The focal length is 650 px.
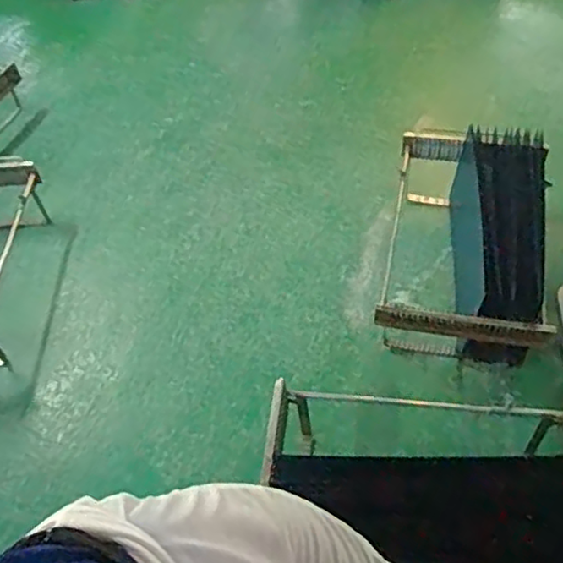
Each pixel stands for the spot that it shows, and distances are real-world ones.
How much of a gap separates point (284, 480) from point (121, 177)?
4.604ft

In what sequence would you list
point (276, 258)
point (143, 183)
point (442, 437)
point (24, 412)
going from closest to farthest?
point (442, 437) → point (24, 412) → point (276, 258) → point (143, 183)

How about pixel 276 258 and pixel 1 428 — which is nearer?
pixel 1 428

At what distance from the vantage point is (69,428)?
1.78 meters

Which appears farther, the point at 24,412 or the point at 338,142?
the point at 338,142

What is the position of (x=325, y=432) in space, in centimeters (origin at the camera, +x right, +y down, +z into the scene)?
(11.3, 39.2, 168.3)

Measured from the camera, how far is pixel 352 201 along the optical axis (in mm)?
2161

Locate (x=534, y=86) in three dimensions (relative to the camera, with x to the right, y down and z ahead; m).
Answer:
(0.980, -0.754, 2.482)

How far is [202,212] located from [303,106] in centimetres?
64.6

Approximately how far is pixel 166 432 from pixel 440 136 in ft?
3.97

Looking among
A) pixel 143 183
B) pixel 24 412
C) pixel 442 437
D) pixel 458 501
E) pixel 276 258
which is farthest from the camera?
pixel 143 183

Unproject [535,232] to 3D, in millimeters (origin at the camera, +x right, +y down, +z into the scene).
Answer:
(635, -121, 1604)

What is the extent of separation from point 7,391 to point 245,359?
2.240 feet

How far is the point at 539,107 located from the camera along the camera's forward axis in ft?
7.75

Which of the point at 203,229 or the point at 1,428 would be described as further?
the point at 203,229

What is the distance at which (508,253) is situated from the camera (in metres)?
1.58

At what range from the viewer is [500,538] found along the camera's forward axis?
129.9 centimetres

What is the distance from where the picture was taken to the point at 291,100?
252.5cm

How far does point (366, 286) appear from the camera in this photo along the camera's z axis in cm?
198.0

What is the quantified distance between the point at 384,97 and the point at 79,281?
132.2 centimetres

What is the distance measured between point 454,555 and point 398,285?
0.81m

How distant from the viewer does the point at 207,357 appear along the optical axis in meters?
1.84

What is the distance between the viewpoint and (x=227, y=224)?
7.032 feet
